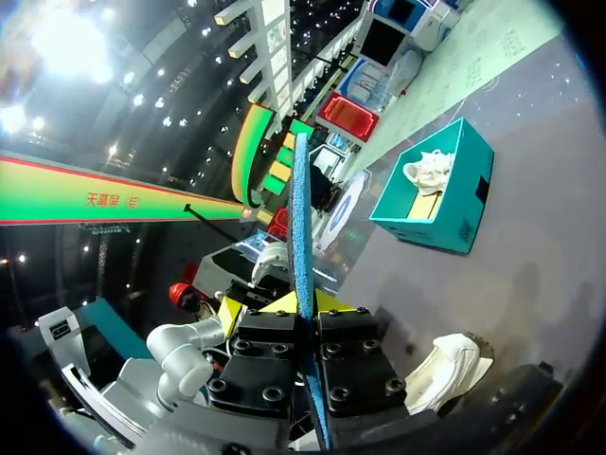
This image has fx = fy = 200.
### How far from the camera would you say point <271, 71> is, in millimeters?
6221 mm.

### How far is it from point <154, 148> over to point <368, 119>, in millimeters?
7436 mm.

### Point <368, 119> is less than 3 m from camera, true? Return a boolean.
False

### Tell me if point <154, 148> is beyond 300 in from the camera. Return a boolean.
False

